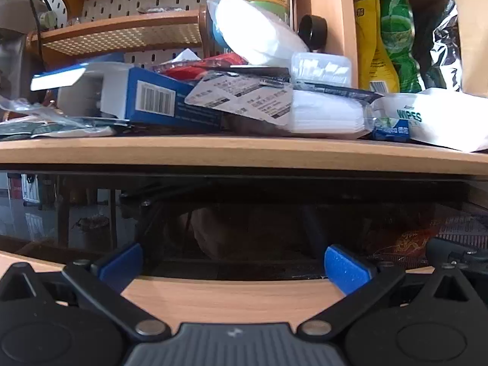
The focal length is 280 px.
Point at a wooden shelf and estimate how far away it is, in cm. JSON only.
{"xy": [205, 148], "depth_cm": 13.4}
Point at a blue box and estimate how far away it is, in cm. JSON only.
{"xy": [152, 101], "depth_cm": 14.9}
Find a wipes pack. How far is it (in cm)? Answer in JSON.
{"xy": [463, 120], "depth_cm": 16.7}
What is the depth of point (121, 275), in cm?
10.7
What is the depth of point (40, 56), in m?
0.367
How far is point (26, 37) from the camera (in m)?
0.339
